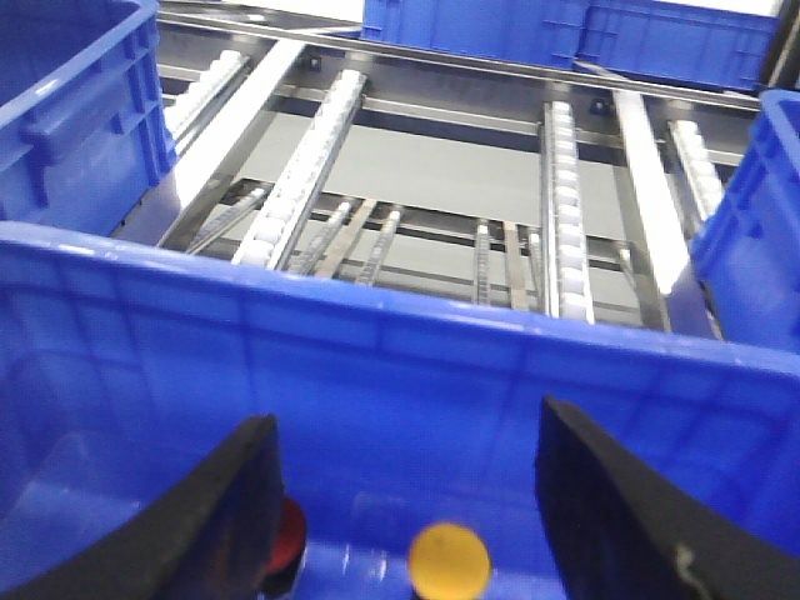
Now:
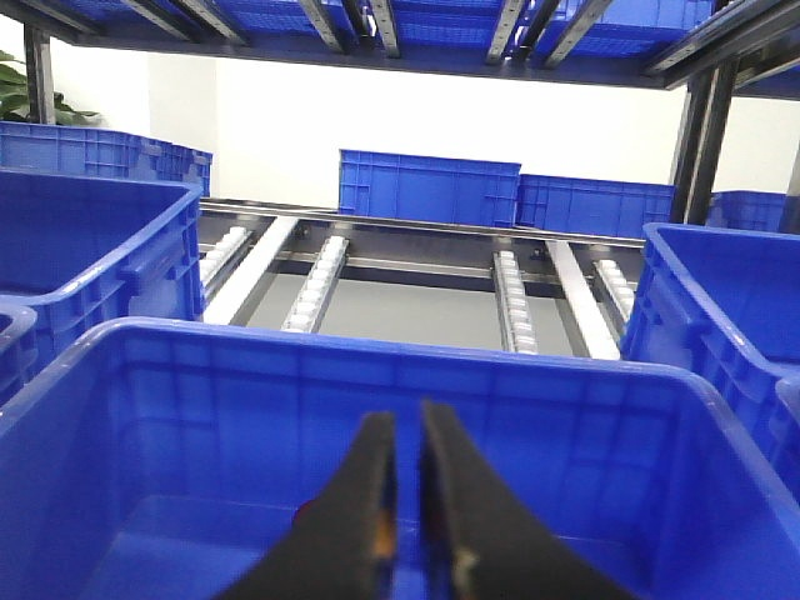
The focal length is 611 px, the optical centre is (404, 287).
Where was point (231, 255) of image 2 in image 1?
[222, 88]
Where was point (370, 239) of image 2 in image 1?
[394, 76]
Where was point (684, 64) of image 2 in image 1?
out of view
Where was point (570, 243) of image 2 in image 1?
[644, 95]
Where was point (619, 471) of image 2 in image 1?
[682, 472]
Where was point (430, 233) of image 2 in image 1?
[468, 72]
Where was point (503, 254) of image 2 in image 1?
[556, 106]
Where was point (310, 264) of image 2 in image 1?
[317, 105]
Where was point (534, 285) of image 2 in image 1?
[590, 148]
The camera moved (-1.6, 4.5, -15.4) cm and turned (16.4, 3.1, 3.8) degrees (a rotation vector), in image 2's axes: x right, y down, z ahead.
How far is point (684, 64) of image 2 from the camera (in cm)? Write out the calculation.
In image 1: out of view, so can't triangulate
Depth by eye ~ 162.9 cm
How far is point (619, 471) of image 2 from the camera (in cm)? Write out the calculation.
In image 1: (682, 472)
Lens distortion: small
Corrected for the turn = (682, 472) rotated by (-16.4, -3.1, -3.8) degrees = (696, 658)
Shift in y = 658 - 471 = 187 px
Pixels from centre = 658 - 287 = 371 px
Depth = (focal length * move down - pixels from centre * move ahead) / shift = (611 * 4.5 - 371 * (-15.4)) / 187 = (2749.5 - (-5713.4)) / 187 = 8462.9 / 187 = 45.3 cm
